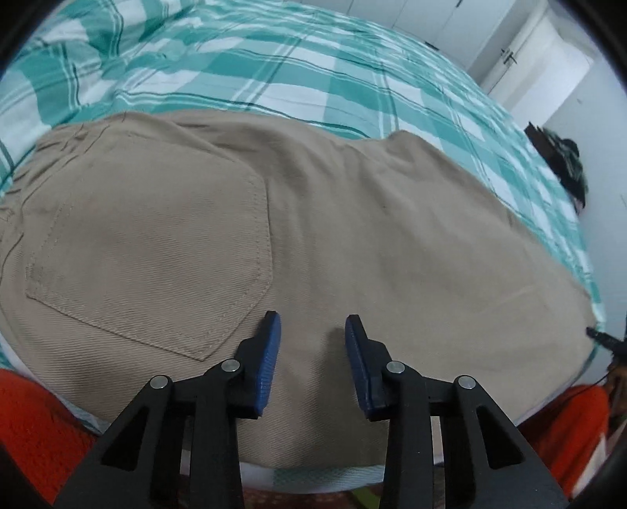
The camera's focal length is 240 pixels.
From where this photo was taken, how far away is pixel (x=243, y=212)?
approx. 12.9 cm
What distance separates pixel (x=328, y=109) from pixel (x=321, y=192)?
approx. 15.1 cm
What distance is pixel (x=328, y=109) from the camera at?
approx. 24.1 cm
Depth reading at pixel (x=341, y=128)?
approx. 22.8 cm
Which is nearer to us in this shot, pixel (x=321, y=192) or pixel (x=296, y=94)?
pixel (x=321, y=192)
